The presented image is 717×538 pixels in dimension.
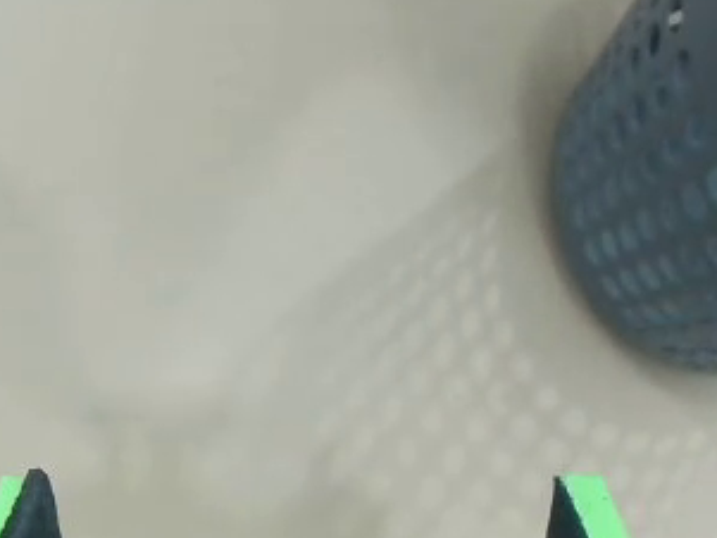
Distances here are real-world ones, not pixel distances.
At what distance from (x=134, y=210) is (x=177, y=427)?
0.109 meters

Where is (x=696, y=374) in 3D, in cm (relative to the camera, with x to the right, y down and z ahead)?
(19.4, 6.1, 46.8)

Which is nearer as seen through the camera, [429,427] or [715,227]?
[715,227]

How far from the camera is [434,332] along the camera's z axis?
43.8cm

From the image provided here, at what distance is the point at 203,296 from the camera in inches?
16.39

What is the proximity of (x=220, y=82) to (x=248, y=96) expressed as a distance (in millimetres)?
17

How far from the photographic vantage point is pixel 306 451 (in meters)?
0.413

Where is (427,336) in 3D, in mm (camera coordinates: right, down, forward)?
(35, 34, 437)

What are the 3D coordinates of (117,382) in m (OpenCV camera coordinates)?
(-0.114, 0.054, 0.399)

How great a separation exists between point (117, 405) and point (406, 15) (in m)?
0.262

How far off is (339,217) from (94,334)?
0.136 metres

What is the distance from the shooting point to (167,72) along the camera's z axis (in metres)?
0.435

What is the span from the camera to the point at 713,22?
0.268 m

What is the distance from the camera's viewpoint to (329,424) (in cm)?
41.8

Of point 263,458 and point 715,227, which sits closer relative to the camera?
point 715,227

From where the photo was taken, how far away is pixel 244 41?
0.448 meters

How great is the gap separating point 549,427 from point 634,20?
21.2 centimetres

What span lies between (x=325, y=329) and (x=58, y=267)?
0.135 metres

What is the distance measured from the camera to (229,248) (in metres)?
0.424

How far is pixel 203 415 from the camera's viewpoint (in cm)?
40.5
